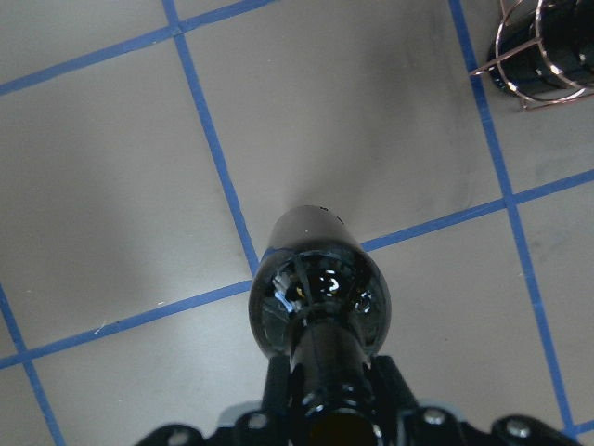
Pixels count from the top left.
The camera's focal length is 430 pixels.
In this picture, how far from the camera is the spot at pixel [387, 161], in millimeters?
Depth: 394 mm.
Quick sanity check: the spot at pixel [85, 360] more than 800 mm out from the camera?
nope
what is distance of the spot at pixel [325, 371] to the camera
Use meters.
The depth is 0.132 m.
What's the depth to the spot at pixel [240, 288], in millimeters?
406 mm or so.
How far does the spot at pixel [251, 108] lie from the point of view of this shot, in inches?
Approximately 15.3 in.
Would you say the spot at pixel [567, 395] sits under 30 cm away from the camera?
nope
